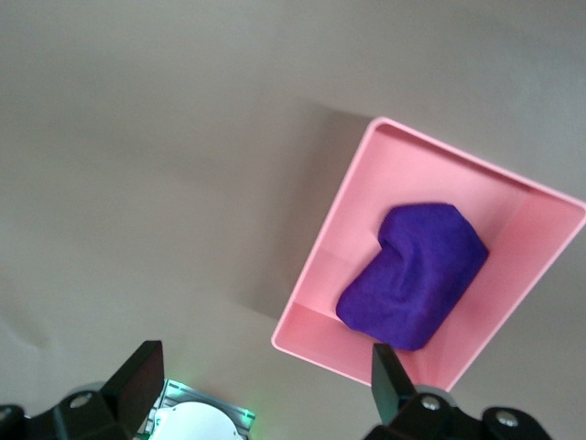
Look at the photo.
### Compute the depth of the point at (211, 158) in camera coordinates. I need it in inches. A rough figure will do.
19 inches.

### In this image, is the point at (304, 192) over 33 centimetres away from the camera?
Yes.

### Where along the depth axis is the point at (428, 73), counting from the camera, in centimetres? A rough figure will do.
42 centimetres.

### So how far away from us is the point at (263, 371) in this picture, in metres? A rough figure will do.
0.63 metres.

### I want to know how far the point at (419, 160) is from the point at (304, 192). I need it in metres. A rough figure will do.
0.16 metres.

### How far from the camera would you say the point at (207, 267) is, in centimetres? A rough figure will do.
56 centimetres.

